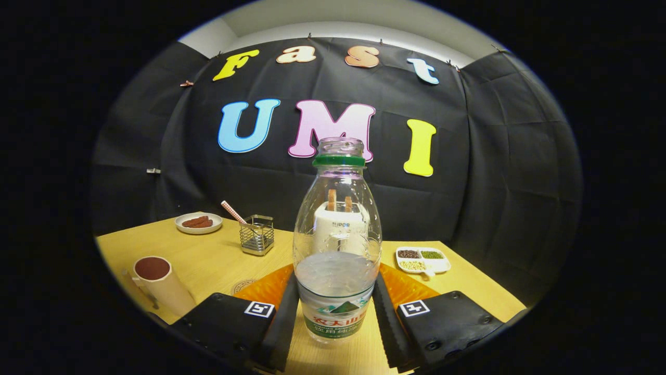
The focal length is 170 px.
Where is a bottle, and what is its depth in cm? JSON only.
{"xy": [338, 227], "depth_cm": 9.2}
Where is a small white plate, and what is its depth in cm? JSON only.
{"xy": [195, 230], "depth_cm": 41.6}
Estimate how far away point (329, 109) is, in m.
0.65
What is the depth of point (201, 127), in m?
0.64
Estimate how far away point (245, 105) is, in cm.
63.2
